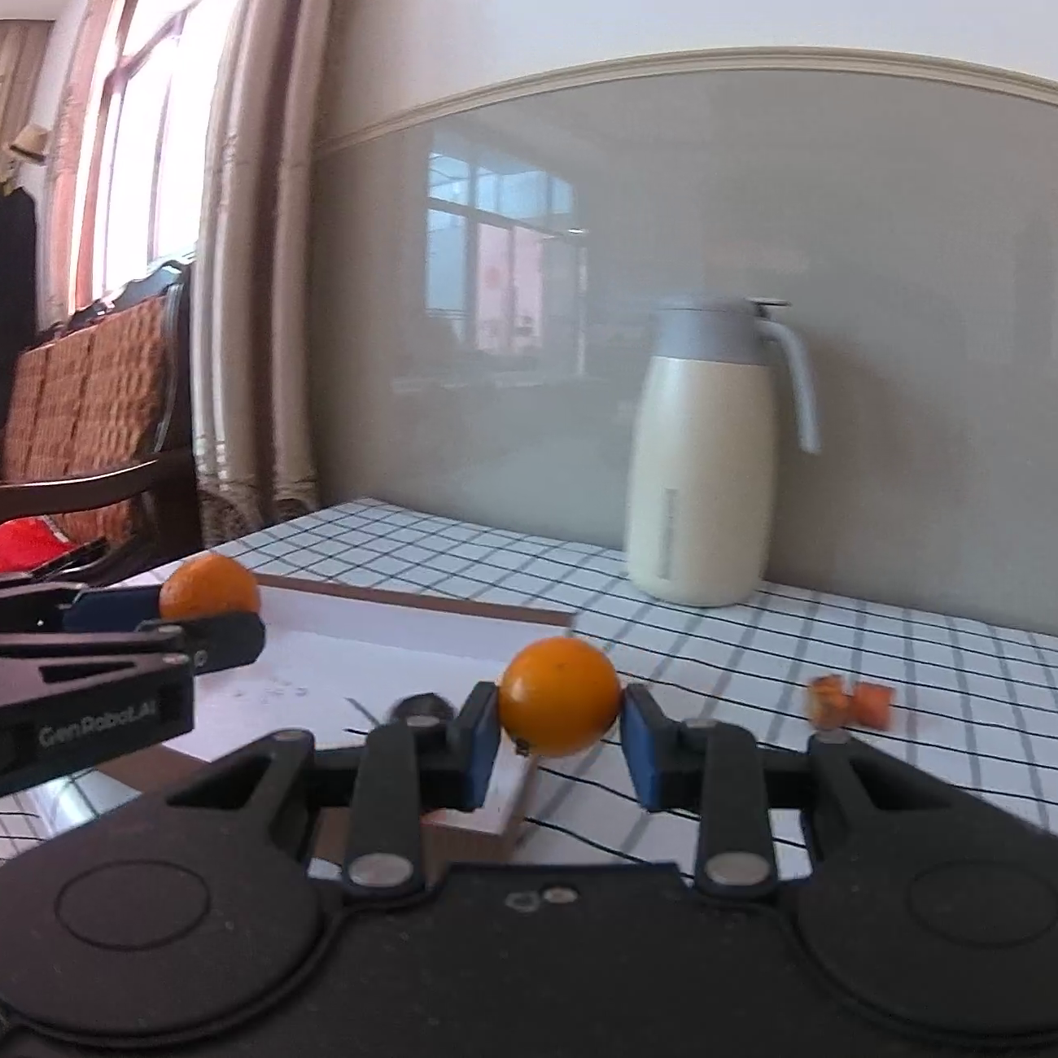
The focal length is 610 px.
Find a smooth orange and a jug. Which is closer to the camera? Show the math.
Smooth orange: pixel (560, 692), depth ≈ 13.9 cm
Jug: pixel (700, 497), depth ≈ 50.8 cm
Depths: 13.9 < 50.8
Closer to the camera: smooth orange
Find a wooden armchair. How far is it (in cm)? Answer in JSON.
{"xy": [94, 446], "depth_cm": 95.9}
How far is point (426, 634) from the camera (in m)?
0.443
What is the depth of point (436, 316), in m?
0.730
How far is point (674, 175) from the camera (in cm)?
54.3
